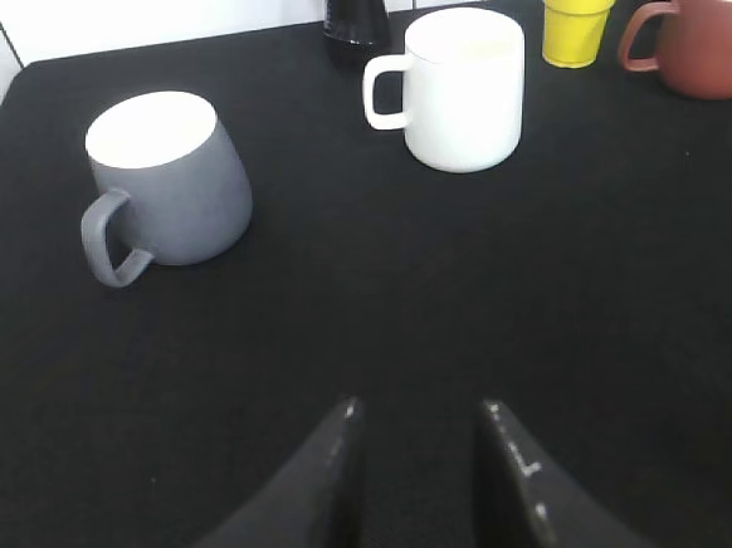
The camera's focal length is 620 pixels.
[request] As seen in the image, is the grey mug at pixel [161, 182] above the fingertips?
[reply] Yes.
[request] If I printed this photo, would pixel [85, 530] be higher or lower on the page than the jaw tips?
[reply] Lower.
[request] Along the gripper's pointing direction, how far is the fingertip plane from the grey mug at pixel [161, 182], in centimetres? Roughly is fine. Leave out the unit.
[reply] 25
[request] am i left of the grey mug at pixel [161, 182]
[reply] No.
